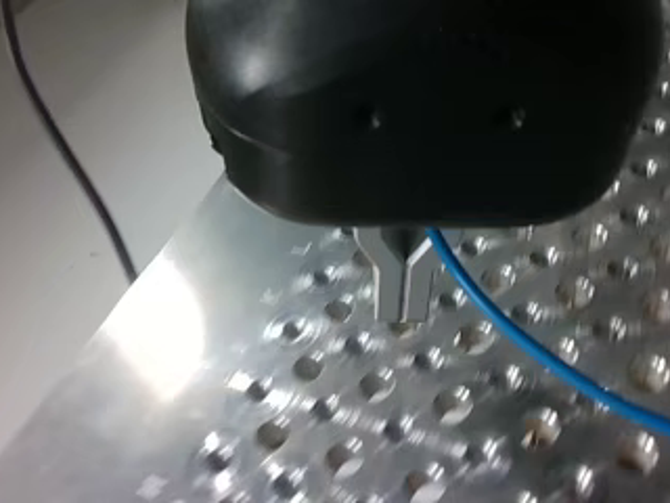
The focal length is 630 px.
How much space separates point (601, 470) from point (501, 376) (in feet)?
0.102

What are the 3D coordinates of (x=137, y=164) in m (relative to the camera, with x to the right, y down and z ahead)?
(-0.454, -0.199, 1.491)

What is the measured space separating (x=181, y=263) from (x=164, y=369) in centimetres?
4.3

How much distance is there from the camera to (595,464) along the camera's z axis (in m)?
0.134

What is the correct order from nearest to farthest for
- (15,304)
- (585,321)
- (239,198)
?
(585,321), (239,198), (15,304)

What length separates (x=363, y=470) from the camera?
0.478ft

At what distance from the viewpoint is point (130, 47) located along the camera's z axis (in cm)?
195.0

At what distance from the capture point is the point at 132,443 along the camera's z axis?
0.549 ft

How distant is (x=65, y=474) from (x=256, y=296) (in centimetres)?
6.9

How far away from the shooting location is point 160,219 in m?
1.330

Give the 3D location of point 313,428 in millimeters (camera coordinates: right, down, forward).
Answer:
(-5, 44, 157)

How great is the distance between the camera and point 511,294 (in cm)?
17.0

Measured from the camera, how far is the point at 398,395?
0.515 feet

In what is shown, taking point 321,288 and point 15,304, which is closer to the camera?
point 321,288

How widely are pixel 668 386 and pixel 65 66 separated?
2.103 meters

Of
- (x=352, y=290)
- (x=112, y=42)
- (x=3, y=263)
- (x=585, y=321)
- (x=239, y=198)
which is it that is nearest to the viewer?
(x=585, y=321)

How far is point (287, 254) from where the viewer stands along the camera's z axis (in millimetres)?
202

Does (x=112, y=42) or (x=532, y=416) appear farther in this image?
(x=112, y=42)

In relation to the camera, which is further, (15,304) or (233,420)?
(15,304)

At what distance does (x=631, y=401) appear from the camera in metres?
0.141

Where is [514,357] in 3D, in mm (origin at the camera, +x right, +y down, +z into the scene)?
(45, 26, 157)

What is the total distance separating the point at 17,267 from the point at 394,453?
1310 millimetres

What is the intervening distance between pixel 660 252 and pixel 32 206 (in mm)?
1476
